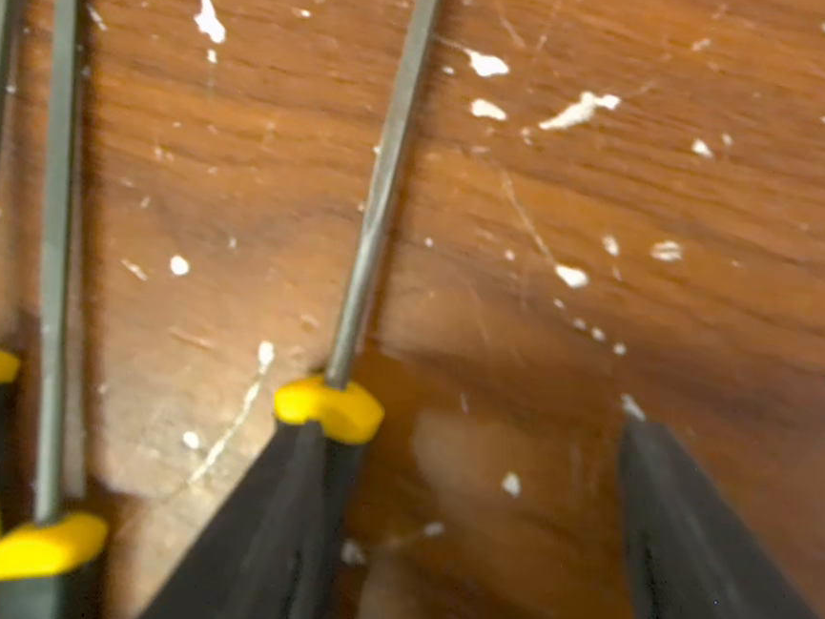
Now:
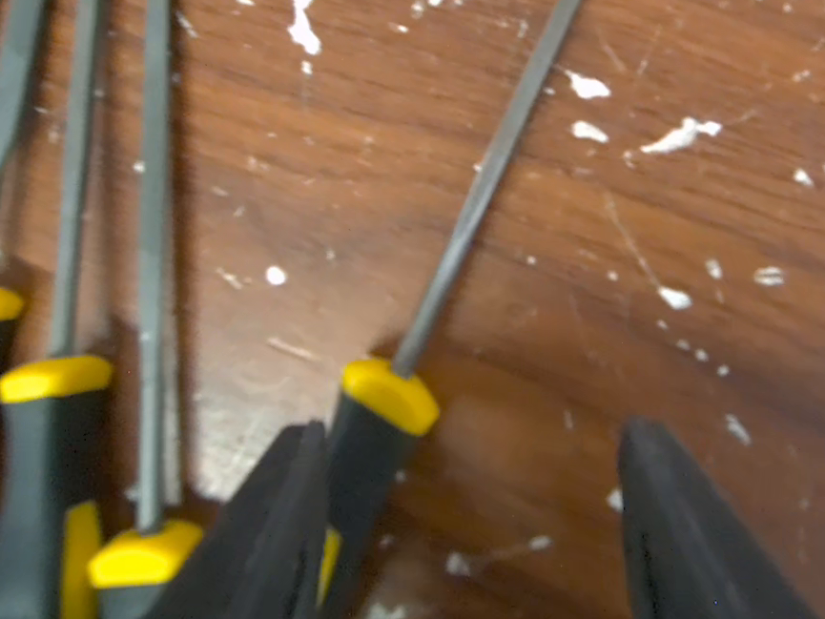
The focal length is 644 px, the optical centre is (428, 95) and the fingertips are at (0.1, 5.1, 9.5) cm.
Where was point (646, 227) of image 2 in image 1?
[543, 205]
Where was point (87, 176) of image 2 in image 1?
out of view
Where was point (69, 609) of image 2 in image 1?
out of view
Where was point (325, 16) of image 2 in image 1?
[231, 4]
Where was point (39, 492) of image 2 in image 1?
out of view
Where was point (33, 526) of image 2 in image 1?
out of view
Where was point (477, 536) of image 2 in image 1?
[374, 524]
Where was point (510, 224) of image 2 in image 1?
[409, 206]
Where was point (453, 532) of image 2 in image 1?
[351, 521]
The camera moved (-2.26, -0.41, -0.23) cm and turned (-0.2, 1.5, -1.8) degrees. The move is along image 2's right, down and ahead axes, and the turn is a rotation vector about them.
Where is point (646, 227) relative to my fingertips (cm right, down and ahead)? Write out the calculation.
Same point in image 1: (543, 205)
Lens distortion: small
With the camera's turn undone = (543, 205) rotated by (0.2, -1.5, 1.8) degrees = (522, 206)
Shift in x = 522 − 646 = -124 px
Pixels from centre = 522 − 428 = 94 px
Depth = (focal length × move right − pixels from centre × move ahead) / shift = (644 × (-2.26) − 94 × (-0.23)) / (-124) = (-1455.44 − (-21.62)) / (-124) = -1433.82 / (-124) = 11.6 cm
Right of the camera ≈ 3.9 cm
Down from the camera ≈ 2.2 cm
From the fingertips = (right, down, depth) − fingertips = (3.9, 2.2, 11.6) − (0.1, 5.1, 9.5) = (3.8, -2.9, 2.1) cm
Between the fingers? no
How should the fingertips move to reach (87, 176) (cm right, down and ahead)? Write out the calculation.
Same point in image 1: out of view, so can't triangulate
Estimated depth ≈ 13.5 cm
Right of the camera = (x − centre x) × depth / focal length = (87 − 428) × 13.5 / 644 = -7.1 cm
Down from the camera = (y − centre y) × depth / focal length = (176 − 95) × 13.5 / 644 = 1.7 cm
From the fingertips = (right, down, depth) − fingertips = (-7.1, 1.7, 13.5) − (0.1, 5.1, 9.5) = (-7.2, -3.4, 4.0) cm
Between the fingers? no
